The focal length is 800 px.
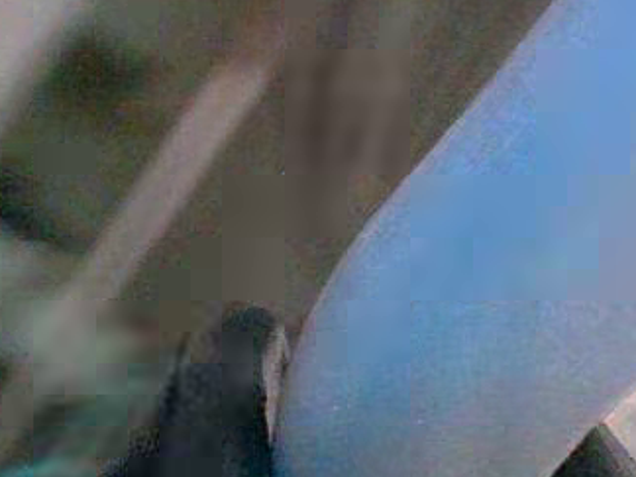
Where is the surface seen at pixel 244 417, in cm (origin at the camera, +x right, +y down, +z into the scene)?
(-0.6, 1.5, 6.7)

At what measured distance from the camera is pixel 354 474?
6.3cm

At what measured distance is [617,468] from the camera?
6.4cm

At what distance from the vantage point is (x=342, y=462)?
0.063m

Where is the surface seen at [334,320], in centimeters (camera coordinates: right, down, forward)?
(0.1, 0.6, 6.2)

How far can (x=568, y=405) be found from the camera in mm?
58

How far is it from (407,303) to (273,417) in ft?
0.060

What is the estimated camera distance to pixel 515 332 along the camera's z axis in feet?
0.188

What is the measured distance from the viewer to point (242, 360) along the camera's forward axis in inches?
2.82

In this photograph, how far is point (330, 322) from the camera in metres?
0.063

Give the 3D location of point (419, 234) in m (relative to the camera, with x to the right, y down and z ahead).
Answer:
(0.007, 0.000, 0.058)

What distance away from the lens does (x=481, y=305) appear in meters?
0.058

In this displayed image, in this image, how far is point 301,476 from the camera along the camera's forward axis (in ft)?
0.212
